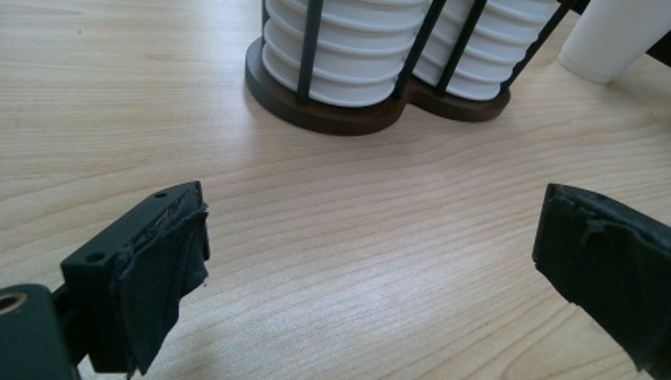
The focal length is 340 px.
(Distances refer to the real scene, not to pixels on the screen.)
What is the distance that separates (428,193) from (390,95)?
2.81 inches

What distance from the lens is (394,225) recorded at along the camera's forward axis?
0.528ft

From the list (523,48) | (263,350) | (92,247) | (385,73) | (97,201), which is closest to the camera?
(92,247)

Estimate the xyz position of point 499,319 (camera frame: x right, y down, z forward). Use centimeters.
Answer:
(6.8, 5.3, 14.0)

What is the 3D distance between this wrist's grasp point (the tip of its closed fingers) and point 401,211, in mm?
60

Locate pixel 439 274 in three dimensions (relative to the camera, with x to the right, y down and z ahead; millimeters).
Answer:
(46, 37, 148)

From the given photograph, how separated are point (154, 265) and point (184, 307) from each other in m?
0.056

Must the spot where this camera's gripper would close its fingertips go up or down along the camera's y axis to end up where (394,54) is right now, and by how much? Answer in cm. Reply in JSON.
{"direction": "up", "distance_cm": 7.8}

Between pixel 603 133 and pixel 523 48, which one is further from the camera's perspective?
pixel 603 133

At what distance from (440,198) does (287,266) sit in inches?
3.62

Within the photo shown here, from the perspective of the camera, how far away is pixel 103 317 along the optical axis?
59mm

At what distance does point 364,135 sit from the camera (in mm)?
202

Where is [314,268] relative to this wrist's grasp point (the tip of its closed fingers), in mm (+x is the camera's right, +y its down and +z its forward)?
(-18, 25, 24)

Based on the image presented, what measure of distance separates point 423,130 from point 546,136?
0.350 ft

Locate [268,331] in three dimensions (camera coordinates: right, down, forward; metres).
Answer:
(-0.022, 0.048, 0.116)

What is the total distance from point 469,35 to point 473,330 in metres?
0.163

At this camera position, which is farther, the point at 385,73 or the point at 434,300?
the point at 385,73

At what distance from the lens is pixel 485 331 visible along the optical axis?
0.135 metres

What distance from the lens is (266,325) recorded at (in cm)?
11.7

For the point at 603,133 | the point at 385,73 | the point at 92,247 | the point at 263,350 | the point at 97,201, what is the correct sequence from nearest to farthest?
the point at 92,247 → the point at 263,350 → the point at 97,201 → the point at 385,73 → the point at 603,133

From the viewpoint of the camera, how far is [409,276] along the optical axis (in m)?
0.144

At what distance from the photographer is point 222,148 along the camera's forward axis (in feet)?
0.554

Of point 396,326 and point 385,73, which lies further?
point 385,73

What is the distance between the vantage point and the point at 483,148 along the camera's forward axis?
224mm

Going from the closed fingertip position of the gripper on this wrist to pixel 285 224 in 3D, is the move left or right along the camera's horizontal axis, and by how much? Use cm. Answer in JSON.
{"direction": "left", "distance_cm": 3.1}

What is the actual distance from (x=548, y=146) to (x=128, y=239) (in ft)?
0.878

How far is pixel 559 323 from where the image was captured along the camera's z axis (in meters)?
0.145
